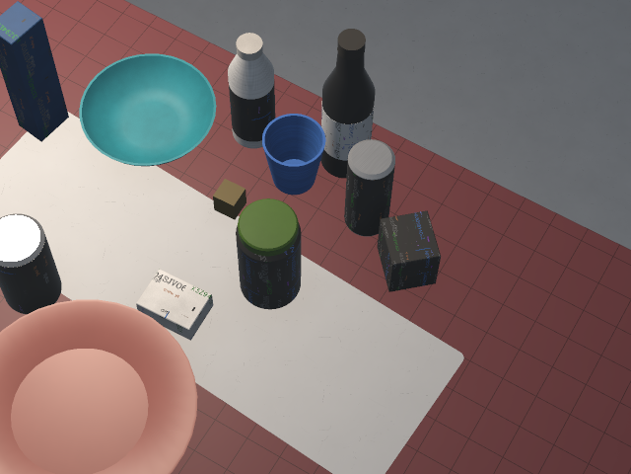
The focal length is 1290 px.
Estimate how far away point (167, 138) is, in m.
1.591
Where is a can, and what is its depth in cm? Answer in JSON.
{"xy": [369, 186], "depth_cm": 142.8}
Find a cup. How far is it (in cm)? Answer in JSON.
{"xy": [294, 147], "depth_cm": 156.2}
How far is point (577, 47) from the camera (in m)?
2.468
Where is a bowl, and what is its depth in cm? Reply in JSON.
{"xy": [147, 110], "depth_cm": 161.2}
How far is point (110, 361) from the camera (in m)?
1.442
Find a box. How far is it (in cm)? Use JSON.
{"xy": [31, 72], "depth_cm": 148.6}
